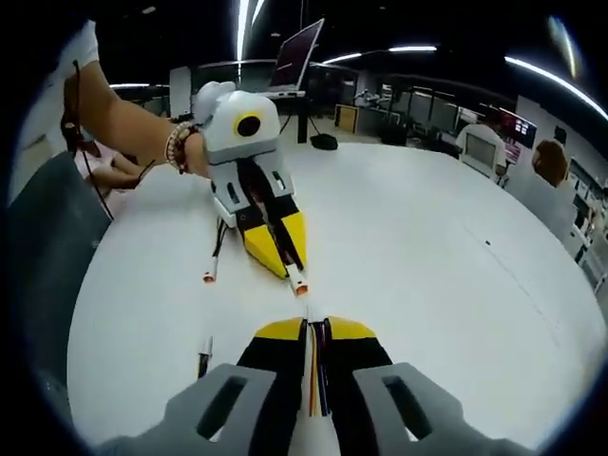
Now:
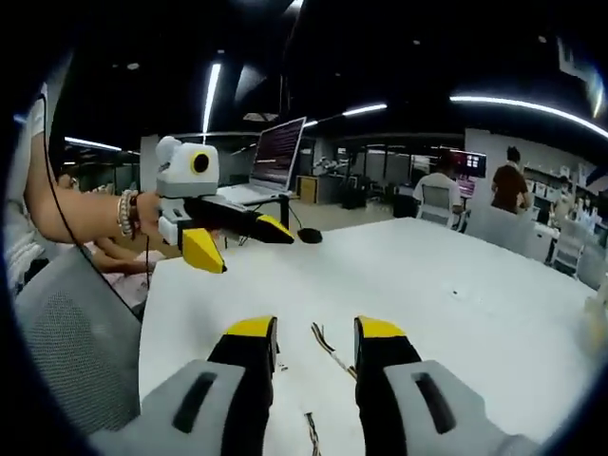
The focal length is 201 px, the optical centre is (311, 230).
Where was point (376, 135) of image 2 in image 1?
[423, 78]
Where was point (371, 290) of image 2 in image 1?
[378, 205]
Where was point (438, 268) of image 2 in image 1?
[471, 208]
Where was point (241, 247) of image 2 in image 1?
hidden
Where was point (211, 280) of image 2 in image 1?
[192, 179]
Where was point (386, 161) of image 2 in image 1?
[432, 105]
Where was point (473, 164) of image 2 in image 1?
[522, 130]
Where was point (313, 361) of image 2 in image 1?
[252, 279]
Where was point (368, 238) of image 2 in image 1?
[393, 158]
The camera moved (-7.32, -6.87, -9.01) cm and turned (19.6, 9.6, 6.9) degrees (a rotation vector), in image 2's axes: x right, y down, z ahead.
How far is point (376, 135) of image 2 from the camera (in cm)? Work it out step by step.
Same point in image 1: (423, 78)
Lens distortion: too large to triangulate
Depth by eye ≈ 480.1 cm
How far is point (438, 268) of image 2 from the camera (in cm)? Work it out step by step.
Same point in image 1: (471, 208)
Lens distortion: too large to triangulate
Depth by eye ≈ 47.0 cm
